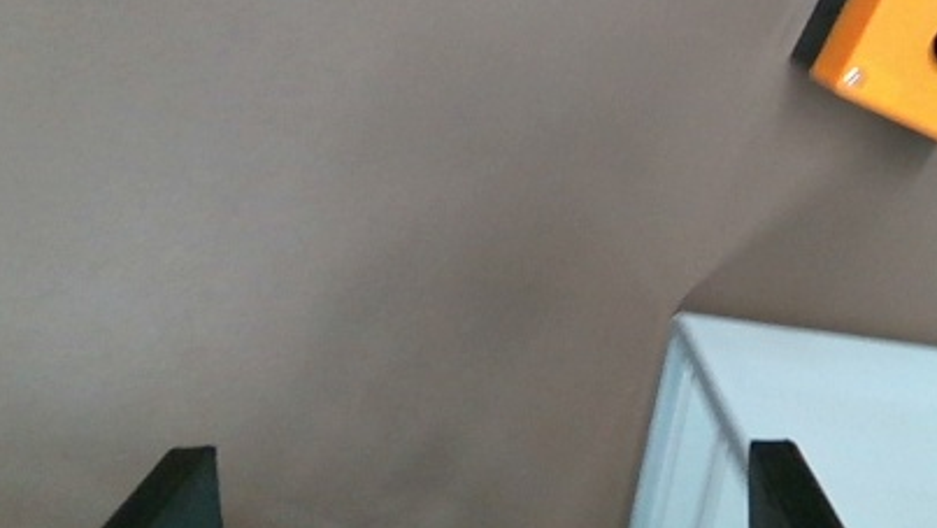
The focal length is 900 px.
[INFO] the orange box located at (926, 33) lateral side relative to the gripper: right
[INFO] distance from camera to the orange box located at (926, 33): 36.6 cm
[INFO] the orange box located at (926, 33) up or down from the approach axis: up
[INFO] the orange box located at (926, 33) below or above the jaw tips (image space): above
